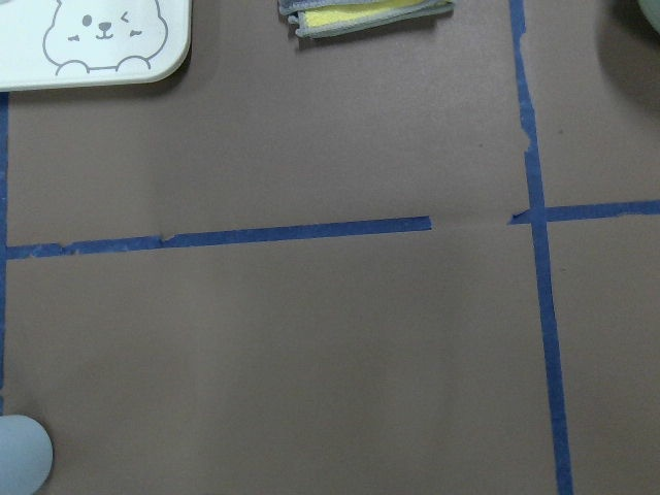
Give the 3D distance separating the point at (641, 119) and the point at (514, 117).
Around 85 mm.

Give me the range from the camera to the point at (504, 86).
Around 337 mm.

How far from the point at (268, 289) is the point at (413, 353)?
Around 109 mm.

